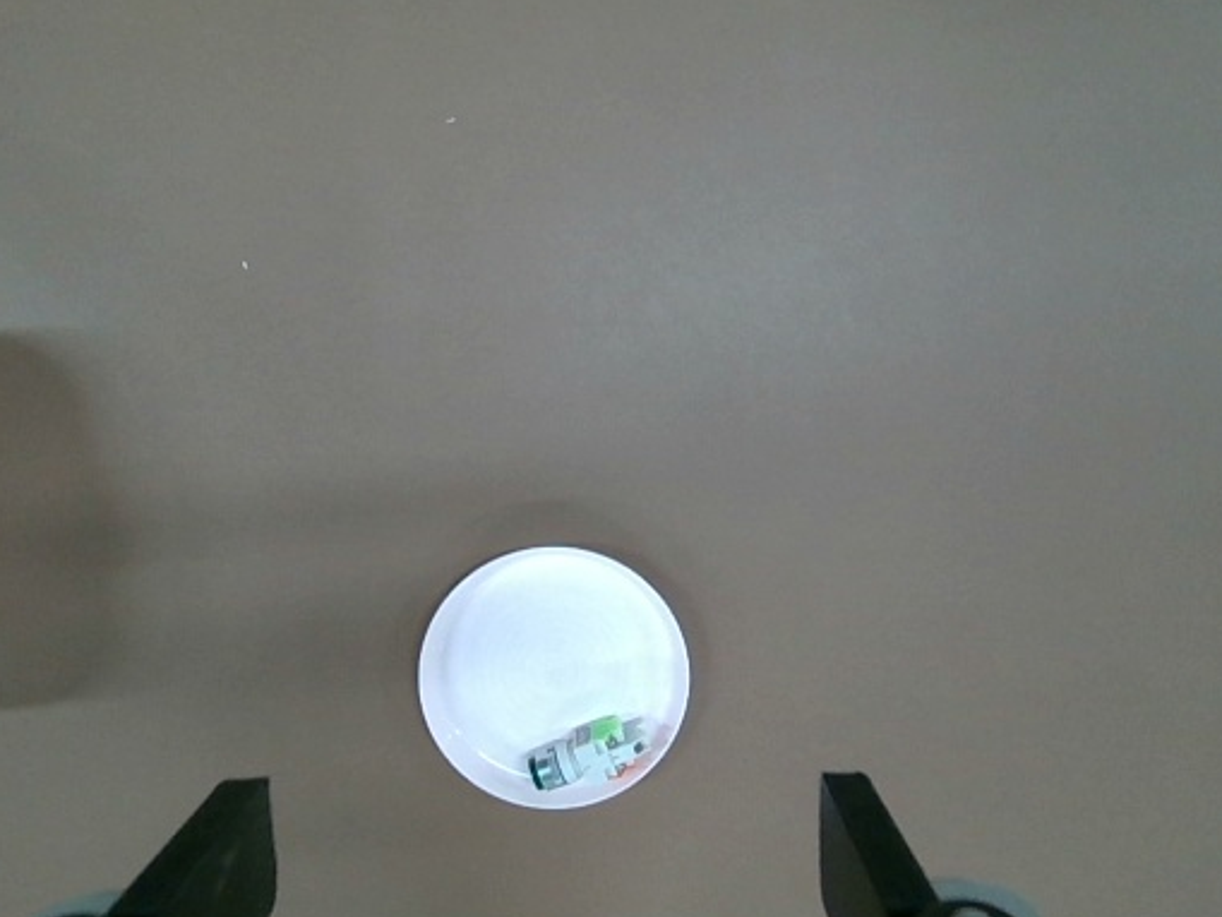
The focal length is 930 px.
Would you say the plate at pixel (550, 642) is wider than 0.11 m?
yep
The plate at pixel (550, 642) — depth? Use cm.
64.3
